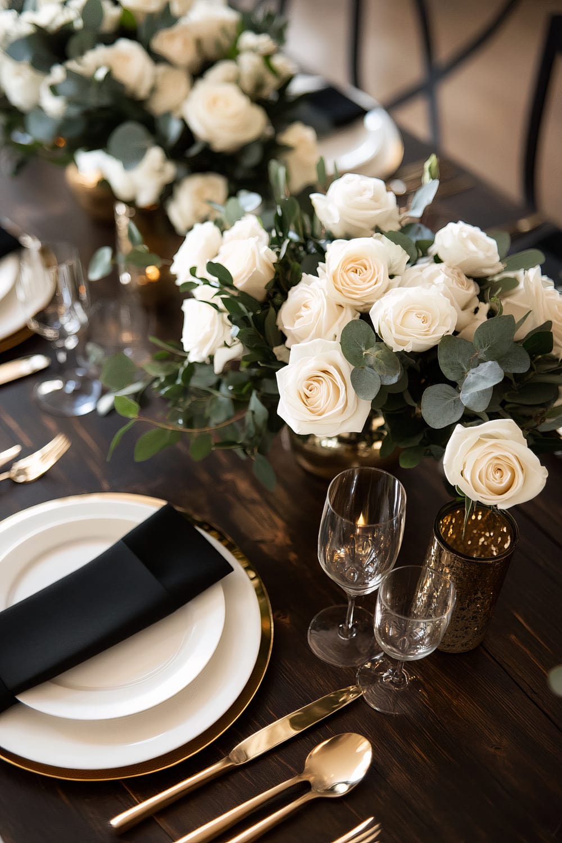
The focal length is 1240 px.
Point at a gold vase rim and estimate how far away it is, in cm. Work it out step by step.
Position in the image: (461, 553)
Edges: (433, 522), (516, 543)
Span in the image = √((516 − 433)² + (543 − 522)²) = 86 px
Real span ≈ 7.6 cm
Depth = focal length × real span / span in the image = 1240 × 7.6 / 86 = 109.6 cm
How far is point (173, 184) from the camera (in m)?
1.46
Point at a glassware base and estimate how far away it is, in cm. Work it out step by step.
Position in the image: (337, 642)
Edges: (308, 630), (376, 645)
Span in the image = √((376 − 308)² + (645 − 630)²) = 70 px
Real span ≈ 6.5 cm
Depth = focal length × real span / span in the image = 1240 × 6.5 / 70 = 115.1 cm
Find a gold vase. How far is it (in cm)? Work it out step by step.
Position in the image: (471, 566)
Edges: (464, 651), (476, 507)
Span in the image = √((476 − 464)² + (651 − 507)²) = 144 px
Real span ≈ 12.9 cm
Depth = focal length × real span / span in the image = 1240 × 12.9 / 144 = 111.1 cm
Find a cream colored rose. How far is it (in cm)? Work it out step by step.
Position in the image: (494, 463)
Edges: (447, 442), (543, 488)
Span in the image = √((543 − 447)² + (488 − 442)²) = 106 px
Real span ≈ 8.4 cm
Depth = focal length × real span / span in the image = 1240 × 8.4 / 106 = 98.3 cm
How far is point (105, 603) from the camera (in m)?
1.12
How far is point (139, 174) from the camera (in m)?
1.43
